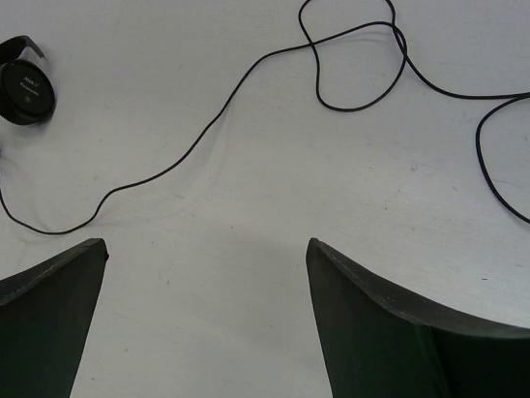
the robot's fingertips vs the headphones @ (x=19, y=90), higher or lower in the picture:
lower
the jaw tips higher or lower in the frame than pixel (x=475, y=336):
higher
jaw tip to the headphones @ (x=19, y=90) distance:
372 mm
